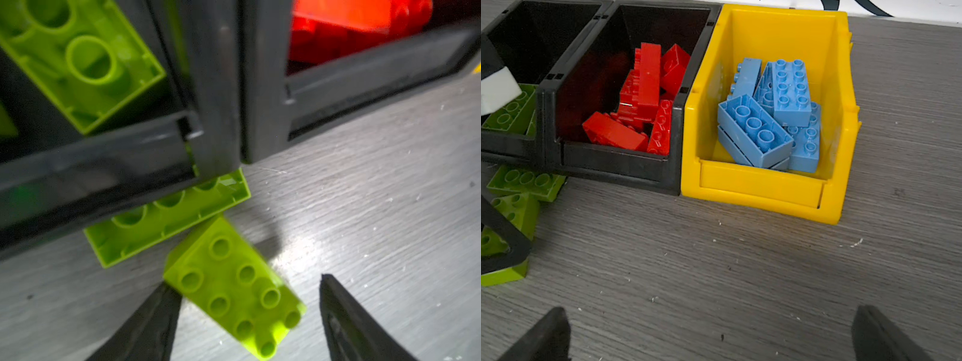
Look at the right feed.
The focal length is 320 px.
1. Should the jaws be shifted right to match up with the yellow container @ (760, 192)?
yes
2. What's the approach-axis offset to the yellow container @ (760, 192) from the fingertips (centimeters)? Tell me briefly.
I'd say 13.4 cm.
